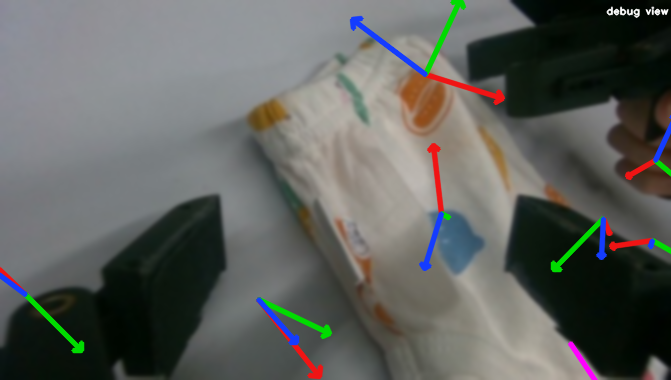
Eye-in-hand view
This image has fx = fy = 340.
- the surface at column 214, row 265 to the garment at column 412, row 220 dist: 2.5 inches
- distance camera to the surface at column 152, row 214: 4.2 inches
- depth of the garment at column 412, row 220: 4.5 inches
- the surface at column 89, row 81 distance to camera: 4.7 inches
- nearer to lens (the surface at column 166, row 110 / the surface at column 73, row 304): the surface at column 73, row 304
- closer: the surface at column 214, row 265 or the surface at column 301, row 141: the surface at column 214, row 265
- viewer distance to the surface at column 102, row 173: 4.2 inches
